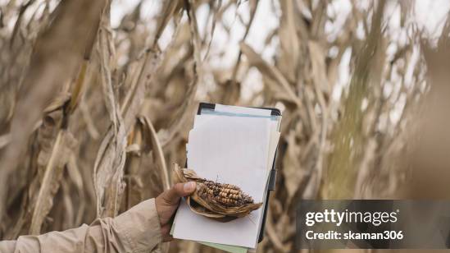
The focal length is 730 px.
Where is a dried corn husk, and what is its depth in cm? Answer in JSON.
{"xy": [215, 197], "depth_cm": 152.7}
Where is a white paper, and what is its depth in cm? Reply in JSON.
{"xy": [228, 166], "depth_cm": 156.8}
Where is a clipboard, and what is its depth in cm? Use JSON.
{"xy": [272, 170], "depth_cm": 155.6}
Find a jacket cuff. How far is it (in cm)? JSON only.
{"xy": [141, 229], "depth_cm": 156.5}
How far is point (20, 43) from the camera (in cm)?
196.2
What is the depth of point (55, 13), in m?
1.961
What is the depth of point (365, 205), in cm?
203.8
